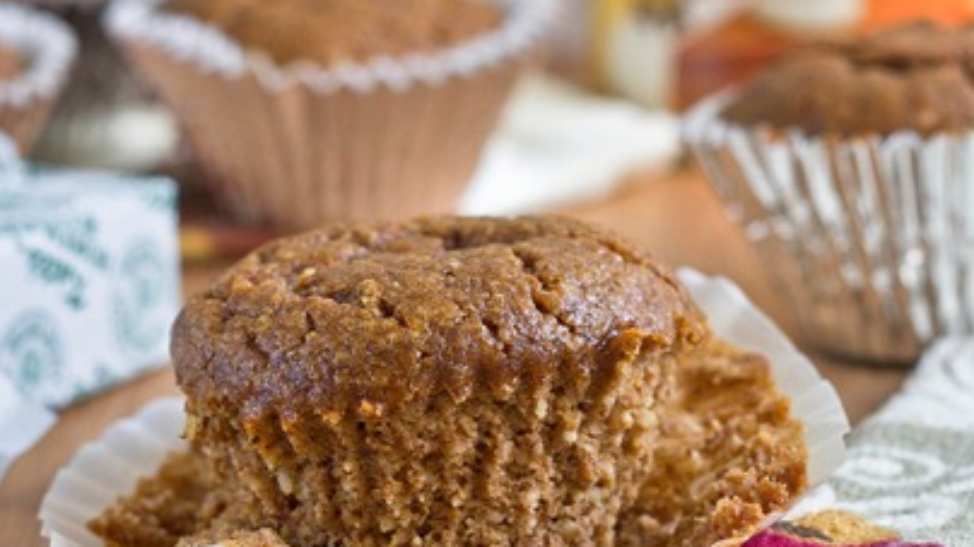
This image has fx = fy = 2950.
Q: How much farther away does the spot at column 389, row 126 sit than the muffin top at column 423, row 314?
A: 16.4 cm
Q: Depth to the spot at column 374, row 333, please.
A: 36.4 cm
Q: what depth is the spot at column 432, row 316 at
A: 36.5 cm
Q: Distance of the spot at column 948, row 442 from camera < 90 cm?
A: Yes
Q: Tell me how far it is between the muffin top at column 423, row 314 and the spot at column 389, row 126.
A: 16.8 cm
